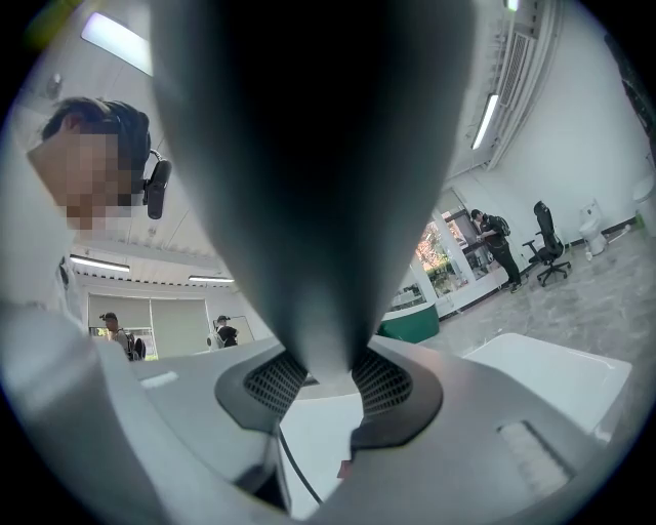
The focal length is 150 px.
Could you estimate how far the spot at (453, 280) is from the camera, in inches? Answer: 108.0 in from the camera.
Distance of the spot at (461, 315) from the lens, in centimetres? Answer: Its depth is about 234.2 cm.
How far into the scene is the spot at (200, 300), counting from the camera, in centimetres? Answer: It's about 388.6 cm away.
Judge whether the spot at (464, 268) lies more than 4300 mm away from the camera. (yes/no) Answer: no
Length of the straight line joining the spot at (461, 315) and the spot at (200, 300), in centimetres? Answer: That's roughly 680.6 cm.
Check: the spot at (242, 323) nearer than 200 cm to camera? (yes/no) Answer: no
